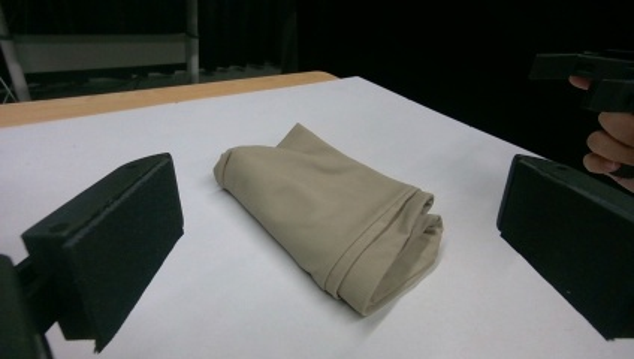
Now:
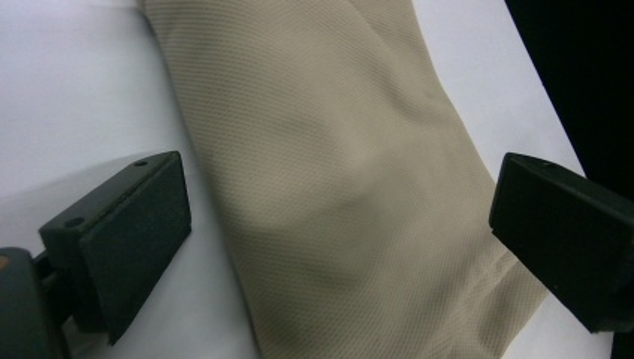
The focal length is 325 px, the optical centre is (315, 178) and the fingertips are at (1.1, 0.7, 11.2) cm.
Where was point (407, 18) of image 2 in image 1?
[320, 143]
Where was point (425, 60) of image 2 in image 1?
[337, 153]
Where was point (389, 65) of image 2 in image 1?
[314, 160]
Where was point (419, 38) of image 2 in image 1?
[330, 147]
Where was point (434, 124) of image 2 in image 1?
[349, 171]
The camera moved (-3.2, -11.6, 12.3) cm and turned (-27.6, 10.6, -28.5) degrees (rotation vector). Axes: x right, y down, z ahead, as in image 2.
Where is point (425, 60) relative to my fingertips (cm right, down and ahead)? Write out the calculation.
Match in image 1: (337, 153)
Lens distortion: small
Without the rotation = (337, 153) rotated by (27.6, -10.6, 28.5) degrees = (331, -17)
Disparity in x = 331 − 425 = -94 px
Pixels from centre = 331 − 315 = 16 px
Depth = (focal length × move right − pixels from centre × move ahead) / disparity = (325 × (-3.2) − 16 × 12.3) / (-94) = (-1040 − 196.8) / (-94) = -1236.8 / (-94) = 13.2 cm
Right of the camera = (x − centre x) × depth / focal length = (425 − 315) × 13.2 / 325 = 4.5 cm
Down from the camera = (y − centre y) × depth / focal length = (60 − 178) × 13.2 / 325 = -4.8 cm
Offset = (right, down, depth) − fingertips = (4.5, -4.8, 13.2) − (1.1, 0.7, 11.2) = (3.4, -5.5, 2.0) cm
Between the fingers? no
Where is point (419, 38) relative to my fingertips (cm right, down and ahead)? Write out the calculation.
Match in image 1: (330, 147)
Lens distortion: small
Without the rotation = (330, 147) rotated by (27.6, -10.6, 28.5) degrees = (328, -29)
Disparity in x = 328 − 419 = -91 px
Pixels from centre = 328 − 315 = 13 px
Depth = (focal length × move right − pixels from centre × move ahead) / disparity = (325 × (-3.2) − 13 × 12.3) / (-91) = (-1040 − 159.9) / (-91) = -1199.9 / (-91) = 13.2 cm
Right of the camera = (x − centre x) × depth / focal length = (419 − 315) × 13.2 / 325 = 4.2 cm
Down from the camera = (y − centre y) × depth / focal length = (38 − 178) × 13.2 / 325 = -5.7 cm
Offset = (right, down, depth) − fingertips = (4.2, -5.7, 13.2) − (1.1, 0.7, 11.2) = (3.1, -6.4, 2.0) cm
Between the fingers? no
